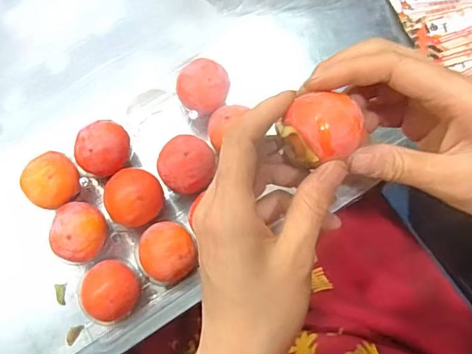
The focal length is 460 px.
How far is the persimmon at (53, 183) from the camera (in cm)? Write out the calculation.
Edges: (19, 180), (79, 180)
Real size ~ 4.5 cm
Size in the image = 79 - 19 = 60 px
Depth = focal length * real size / size in the image = 460 * 4.5 / 60 = 34.5 cm
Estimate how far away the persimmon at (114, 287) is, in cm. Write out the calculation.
Edges: (110, 259), (110, 323)
Real size ~ 4.4 cm
Size in the image = 323 - 259 = 64 px
Depth = focal length * real size / size in the image = 460 * 4.4 / 64 = 31.6 cm
